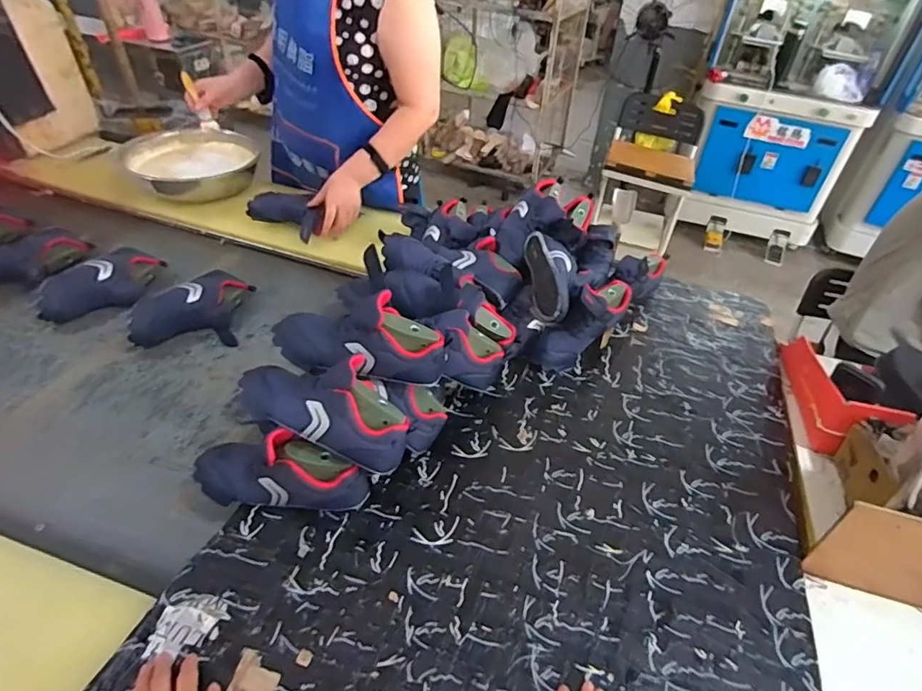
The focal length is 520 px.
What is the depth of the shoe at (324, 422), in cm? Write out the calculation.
Edge pixels: (242, 375), (406, 449)
Actual size across the line of sight ≈ 24.2 cm
Apparent size = √((406 − 242)² + (449 − 375)²) = 180 px
Depth = focal length × actual size / apparent size = 520 × 24.2 / 180 = 69.9 cm
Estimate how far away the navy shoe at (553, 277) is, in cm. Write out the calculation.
Edge pixels: (540, 231), (554, 323)
Actual size across the line of sight ≈ 17.8 cm
Apparent size = √((554 − 540)² + (323 − 231)²) = 93 px
Depth = focal length × actual size / apparent size = 520 × 17.8 / 93 = 99.5 cm
